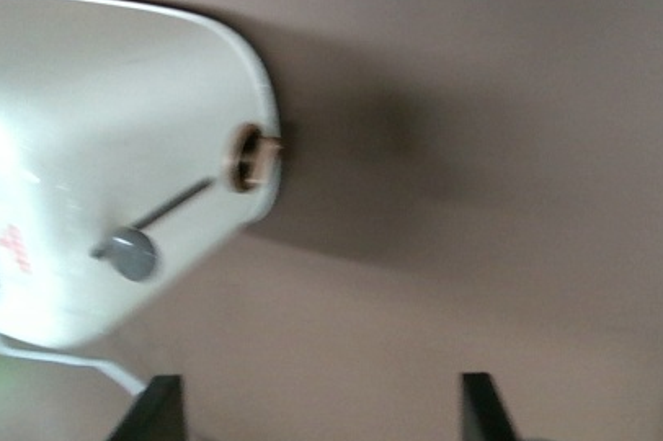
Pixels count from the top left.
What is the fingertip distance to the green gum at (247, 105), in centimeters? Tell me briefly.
No green gum in view, so I can't say.

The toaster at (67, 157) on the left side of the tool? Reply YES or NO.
YES

